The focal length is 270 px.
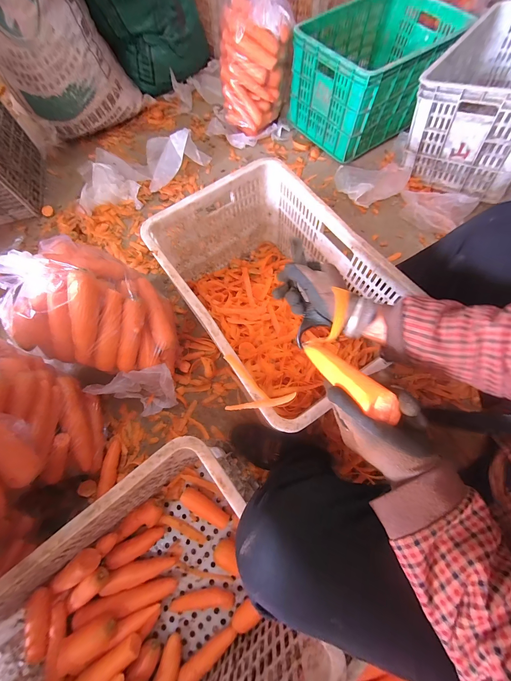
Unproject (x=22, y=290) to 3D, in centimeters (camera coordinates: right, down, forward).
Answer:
(-49.3, -10.6, 56.3)

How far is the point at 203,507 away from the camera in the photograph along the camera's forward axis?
580 mm

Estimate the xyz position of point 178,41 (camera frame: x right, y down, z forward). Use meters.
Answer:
(-0.300, -1.171, 1.039)

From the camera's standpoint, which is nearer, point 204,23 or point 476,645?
point 476,645

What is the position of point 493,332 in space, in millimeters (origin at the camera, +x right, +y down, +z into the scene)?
(255, -9, 284)

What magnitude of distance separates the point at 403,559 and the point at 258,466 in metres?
0.422

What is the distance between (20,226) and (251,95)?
91.2cm

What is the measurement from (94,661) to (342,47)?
1851mm

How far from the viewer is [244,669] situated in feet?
1.395

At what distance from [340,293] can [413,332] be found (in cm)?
9.9

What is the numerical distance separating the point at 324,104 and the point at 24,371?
3.743 ft

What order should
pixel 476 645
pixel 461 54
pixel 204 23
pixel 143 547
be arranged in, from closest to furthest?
pixel 476 645, pixel 143 547, pixel 461 54, pixel 204 23

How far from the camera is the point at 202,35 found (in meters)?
1.140

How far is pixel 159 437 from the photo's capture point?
0.669 m

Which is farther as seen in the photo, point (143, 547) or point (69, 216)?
point (69, 216)

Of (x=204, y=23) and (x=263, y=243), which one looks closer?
(x=263, y=243)

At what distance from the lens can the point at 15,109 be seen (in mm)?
1118

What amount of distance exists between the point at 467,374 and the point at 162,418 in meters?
0.633

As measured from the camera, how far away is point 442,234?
2.817ft

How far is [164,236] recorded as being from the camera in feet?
1.998

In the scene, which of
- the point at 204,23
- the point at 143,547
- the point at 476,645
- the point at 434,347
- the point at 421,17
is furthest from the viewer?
the point at 204,23

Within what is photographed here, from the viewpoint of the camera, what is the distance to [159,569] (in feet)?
1.800

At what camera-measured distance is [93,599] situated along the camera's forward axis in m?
0.516
